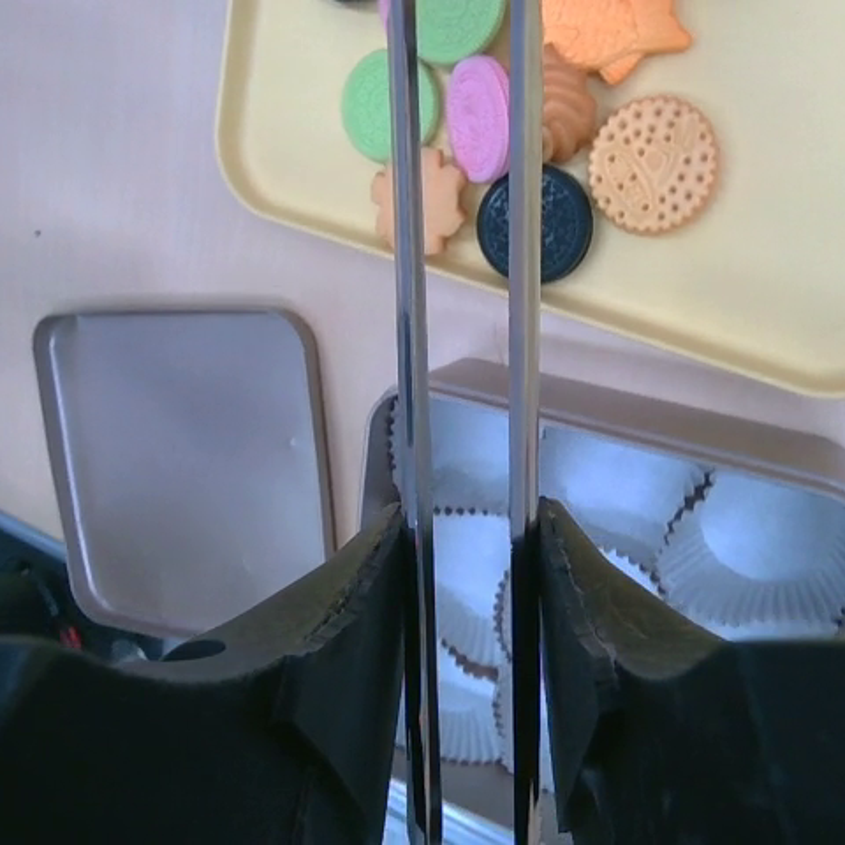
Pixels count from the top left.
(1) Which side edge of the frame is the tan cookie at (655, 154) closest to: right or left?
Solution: right
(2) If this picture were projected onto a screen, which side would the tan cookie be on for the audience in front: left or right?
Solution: right
